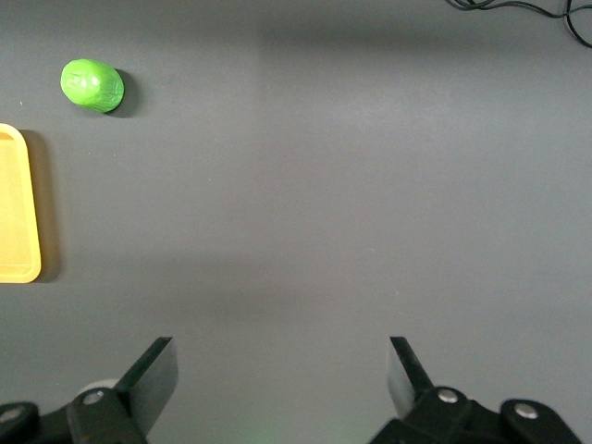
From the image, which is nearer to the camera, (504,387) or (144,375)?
(144,375)

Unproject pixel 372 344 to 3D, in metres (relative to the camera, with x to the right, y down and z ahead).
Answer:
(0.130, 0.212, 0.626)

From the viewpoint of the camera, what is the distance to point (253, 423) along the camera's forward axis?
0.66m

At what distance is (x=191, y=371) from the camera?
0.65 metres

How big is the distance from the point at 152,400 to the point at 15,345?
2.405 feet

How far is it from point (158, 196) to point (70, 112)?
0.20 m

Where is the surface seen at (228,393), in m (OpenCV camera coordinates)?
(-0.130, 0.314, 0.656)

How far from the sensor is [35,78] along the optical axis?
1.887ft

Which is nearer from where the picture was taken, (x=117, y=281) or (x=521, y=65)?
(x=521, y=65)

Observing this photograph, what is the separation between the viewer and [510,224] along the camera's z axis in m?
0.58

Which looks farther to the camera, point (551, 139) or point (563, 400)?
point (563, 400)

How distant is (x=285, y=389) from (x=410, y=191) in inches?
16.39

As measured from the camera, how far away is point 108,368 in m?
0.66

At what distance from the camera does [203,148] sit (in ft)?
1.91

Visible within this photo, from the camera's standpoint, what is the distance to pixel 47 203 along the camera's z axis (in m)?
0.61

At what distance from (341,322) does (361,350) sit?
0.06 meters

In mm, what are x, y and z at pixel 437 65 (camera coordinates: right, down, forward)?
(212, -242, 543)

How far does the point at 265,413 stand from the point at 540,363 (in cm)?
49.7

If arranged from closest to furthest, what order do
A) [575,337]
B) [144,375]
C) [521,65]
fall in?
[144,375] → [521,65] → [575,337]

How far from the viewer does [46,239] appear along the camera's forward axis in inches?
24.47

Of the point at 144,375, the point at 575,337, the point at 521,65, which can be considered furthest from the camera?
the point at 575,337

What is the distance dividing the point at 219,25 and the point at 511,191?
52.8cm

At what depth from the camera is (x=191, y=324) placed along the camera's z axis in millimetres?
636
